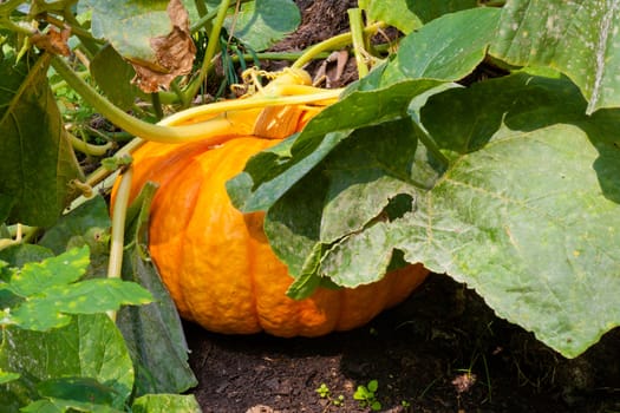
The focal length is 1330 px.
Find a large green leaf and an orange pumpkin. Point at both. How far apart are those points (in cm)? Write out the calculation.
Large green leaf: at (370, 103), depth ≈ 131.0 cm
Orange pumpkin: at (239, 250), depth ≈ 152.0 cm
Gap across the image ≈ 20.8 cm
Depth gap = 152.0 − 131.0 = 21.0 cm
Straight-line distance = √(gap across the image² + depth gap²) = √(20.8² + 21.0²) = 29.6 cm
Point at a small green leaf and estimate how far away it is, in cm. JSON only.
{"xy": [155, 316], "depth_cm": 153.5}
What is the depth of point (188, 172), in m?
1.59
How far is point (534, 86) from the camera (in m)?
1.36
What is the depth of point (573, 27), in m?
1.25
